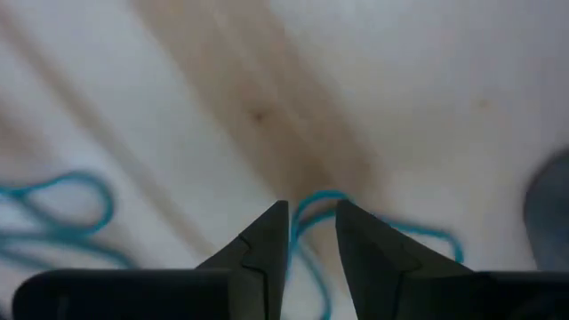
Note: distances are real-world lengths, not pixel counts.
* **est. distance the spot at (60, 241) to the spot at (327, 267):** 11.8 cm.
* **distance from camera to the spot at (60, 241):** 12.5 cm.
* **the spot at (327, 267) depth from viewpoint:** 12.8 cm.
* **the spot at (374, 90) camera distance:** 10.2 cm.
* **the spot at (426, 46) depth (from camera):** 9.7 cm.
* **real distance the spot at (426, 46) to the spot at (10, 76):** 14.6 cm.
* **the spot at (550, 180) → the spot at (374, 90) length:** 8.0 cm.
